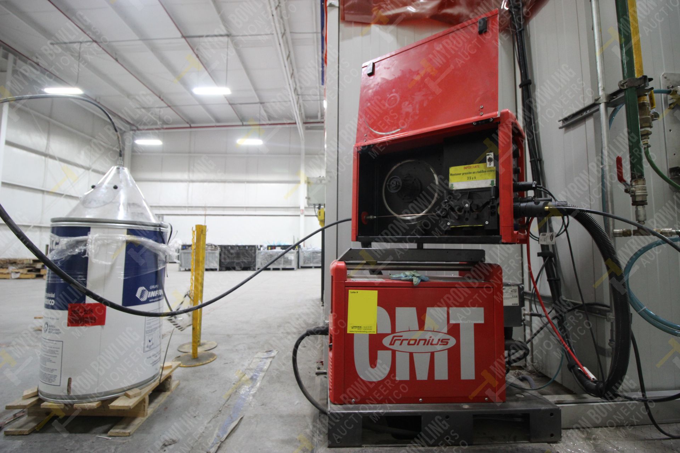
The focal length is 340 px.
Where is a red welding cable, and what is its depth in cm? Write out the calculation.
Location: (545, 310)
Edges: (529, 219), (590, 379)
Apparent span = √((590 − 529)² + (379 − 219)²) = 171 px
Real span ≈ 73.5 cm
Distance = focal length × real span / apparent span = 340 × 73.5 / 171 = 146.1 cm
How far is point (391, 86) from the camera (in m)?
1.424
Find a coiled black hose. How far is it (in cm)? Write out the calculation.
Location: (617, 305)
Edges: (589, 214), (612, 396)
Apparent span = √((612 − 589)² + (396 − 214)²) = 183 px
Real span ≈ 67.6 cm
Distance = focal length × real span / apparent span = 340 × 67.6 / 183 = 125.6 cm
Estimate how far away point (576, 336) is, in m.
1.569
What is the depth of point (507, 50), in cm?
207.2
